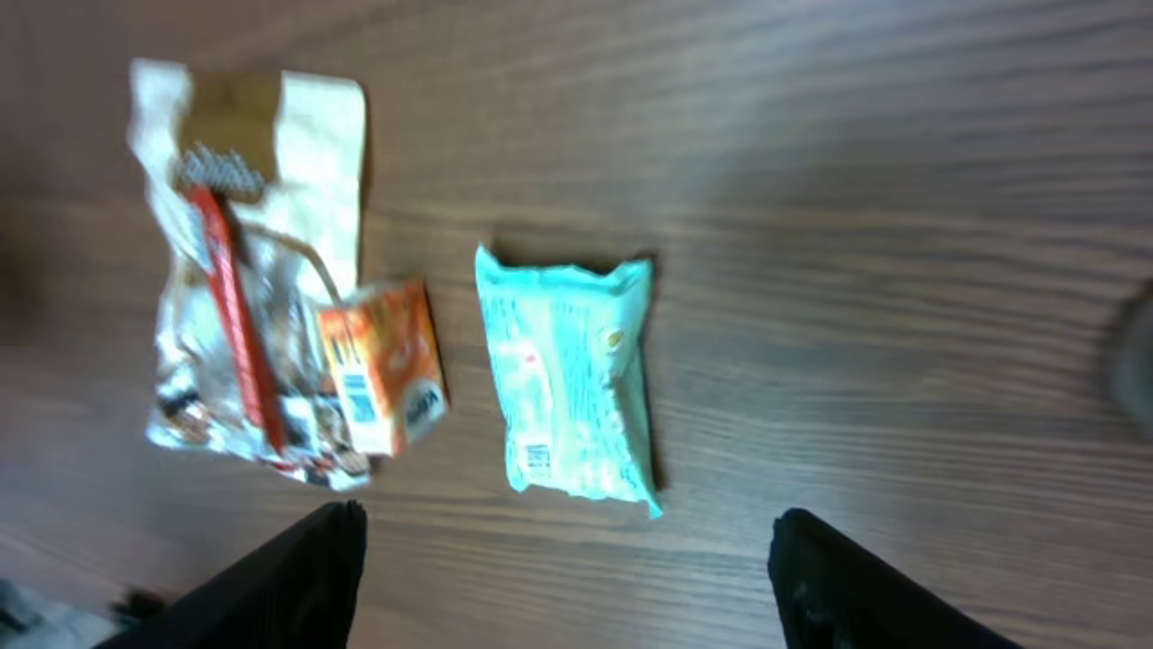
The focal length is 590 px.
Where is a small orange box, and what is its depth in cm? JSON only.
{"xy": [379, 336], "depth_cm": 26.3}
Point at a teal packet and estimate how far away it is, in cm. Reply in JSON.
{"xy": [562, 312], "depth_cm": 24.0}
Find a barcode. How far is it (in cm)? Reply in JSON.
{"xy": [363, 415], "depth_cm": 26.8}
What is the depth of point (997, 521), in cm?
23.1
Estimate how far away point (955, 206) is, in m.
0.200
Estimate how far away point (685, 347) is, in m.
0.254
